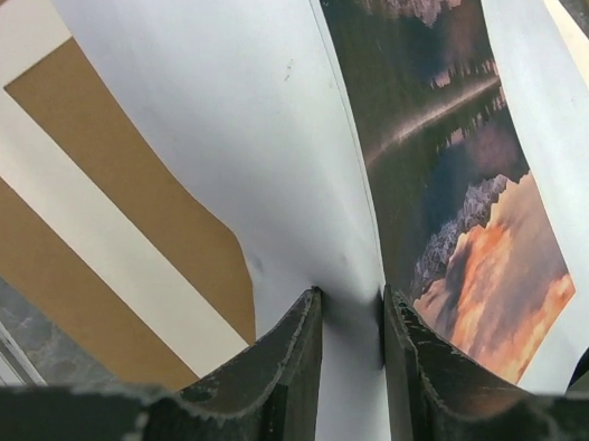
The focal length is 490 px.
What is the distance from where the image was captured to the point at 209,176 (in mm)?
150

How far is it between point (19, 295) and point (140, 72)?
0.841 ft

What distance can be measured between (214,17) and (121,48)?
0.025 m

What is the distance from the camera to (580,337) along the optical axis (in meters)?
0.320

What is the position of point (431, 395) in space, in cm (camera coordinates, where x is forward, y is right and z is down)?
(6.9, 2.0, 2.6)

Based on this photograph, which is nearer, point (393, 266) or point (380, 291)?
point (380, 291)

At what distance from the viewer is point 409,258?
0.689 ft

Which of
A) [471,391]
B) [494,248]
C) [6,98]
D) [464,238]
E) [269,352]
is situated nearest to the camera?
[471,391]

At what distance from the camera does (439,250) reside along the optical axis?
0.225 m

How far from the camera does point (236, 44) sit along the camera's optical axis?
0.448 ft

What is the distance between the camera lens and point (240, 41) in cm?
13.7

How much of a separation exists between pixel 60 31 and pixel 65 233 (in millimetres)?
125

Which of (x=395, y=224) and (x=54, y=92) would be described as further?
(x=54, y=92)

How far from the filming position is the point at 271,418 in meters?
0.064

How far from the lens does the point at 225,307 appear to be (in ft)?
1.074

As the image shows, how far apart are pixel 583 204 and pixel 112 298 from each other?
0.331m

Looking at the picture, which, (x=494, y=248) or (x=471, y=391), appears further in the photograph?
(x=494, y=248)

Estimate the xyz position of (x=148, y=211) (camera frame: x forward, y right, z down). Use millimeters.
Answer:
(326, -92, -5)

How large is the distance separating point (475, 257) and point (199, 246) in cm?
17.6

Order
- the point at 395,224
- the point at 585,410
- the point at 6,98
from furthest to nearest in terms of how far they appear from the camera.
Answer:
1. the point at 6,98
2. the point at 395,224
3. the point at 585,410

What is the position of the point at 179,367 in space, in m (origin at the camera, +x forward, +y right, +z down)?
(0.327, -0.074, 0.097)

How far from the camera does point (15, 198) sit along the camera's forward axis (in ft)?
1.054

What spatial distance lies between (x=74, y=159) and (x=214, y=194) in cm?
20.6
